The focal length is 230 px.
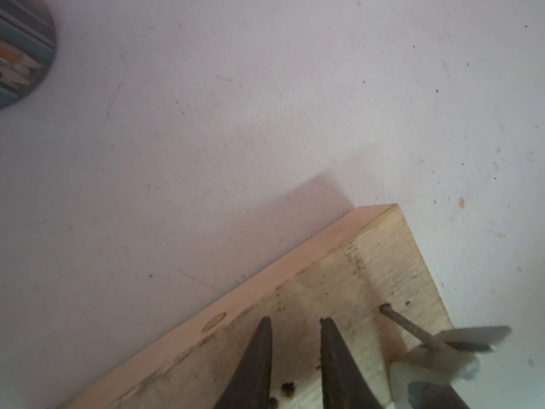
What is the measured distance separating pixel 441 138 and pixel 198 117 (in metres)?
0.174

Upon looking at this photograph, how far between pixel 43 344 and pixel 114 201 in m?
0.071

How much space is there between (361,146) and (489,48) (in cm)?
15.4

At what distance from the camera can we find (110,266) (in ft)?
0.420

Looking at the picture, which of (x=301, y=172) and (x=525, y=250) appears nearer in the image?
(x=301, y=172)

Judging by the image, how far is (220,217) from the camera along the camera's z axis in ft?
0.449

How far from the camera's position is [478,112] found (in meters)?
0.170

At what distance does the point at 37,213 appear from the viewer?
12.5 cm

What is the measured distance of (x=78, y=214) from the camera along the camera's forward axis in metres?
0.127

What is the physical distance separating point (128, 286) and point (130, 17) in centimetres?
14.0

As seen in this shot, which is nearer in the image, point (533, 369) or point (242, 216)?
point (242, 216)

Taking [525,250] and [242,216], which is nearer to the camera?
[242,216]

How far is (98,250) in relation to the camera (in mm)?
127

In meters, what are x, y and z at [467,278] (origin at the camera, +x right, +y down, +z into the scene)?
(0.148, 0.053, 0.160)

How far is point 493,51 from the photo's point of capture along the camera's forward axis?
6.97 inches

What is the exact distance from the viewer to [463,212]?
0.162 metres

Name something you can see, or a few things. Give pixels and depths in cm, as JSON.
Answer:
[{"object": "pale rectangular wooden block", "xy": [319, 283], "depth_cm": 10.1}, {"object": "thin dark nail", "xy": [408, 327], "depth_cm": 9.1}]

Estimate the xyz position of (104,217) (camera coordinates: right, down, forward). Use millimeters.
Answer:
(-87, 6, 129)
